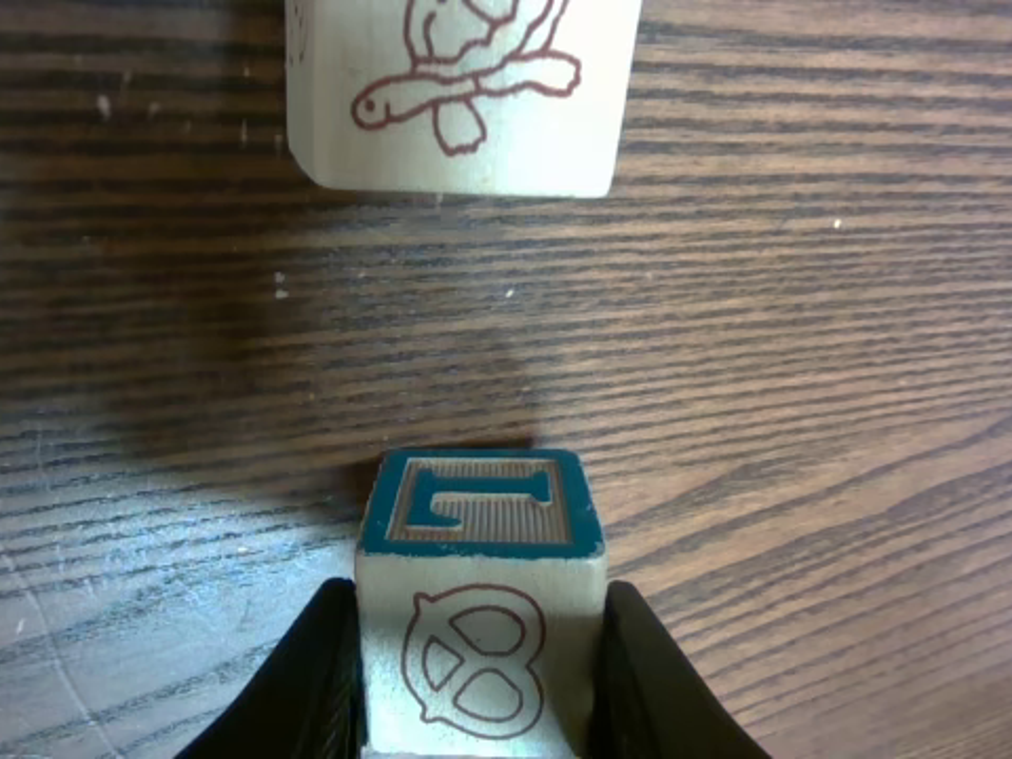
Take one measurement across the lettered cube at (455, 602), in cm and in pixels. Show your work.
True span ≈ 2.9 cm
Endpoints: (359, 602), (601, 602)
Apparent span = 601 - 359 = 242 px
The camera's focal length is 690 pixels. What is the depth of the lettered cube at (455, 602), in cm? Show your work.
Depth = focal length * true span / apparent span = 690 * 2.9 / 242 = 8.3 cm
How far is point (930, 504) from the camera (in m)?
0.16
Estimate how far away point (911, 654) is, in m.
0.18
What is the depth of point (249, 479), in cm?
10.2
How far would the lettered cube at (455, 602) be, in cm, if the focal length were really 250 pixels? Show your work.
Depth = focal length * true span / apparent span = 250 * 2.9 / 242 = 3.0 cm
